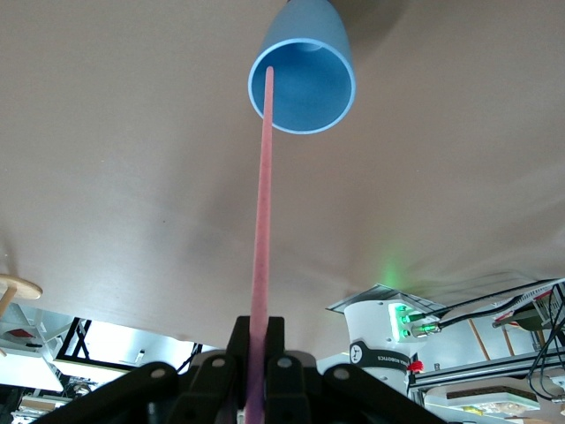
- depth of the point at (353,396)
- 9.9 centimeters
- How far is the point at (172,163) from where the picture was taken?
- 47.3 centimeters
- closer to camera: the blue cup near (301,79) or the chopstick near (263,221)?
- the chopstick
- How far do you reckon the chopstick near (263,221) is from the blue cup near (301,79)?
- 18.1 centimeters
- depth from camera for the point at (428,262)
- 62.8 centimeters
- How far is the point at (364,325) from me, looking through this camera?
- 76.7 centimeters
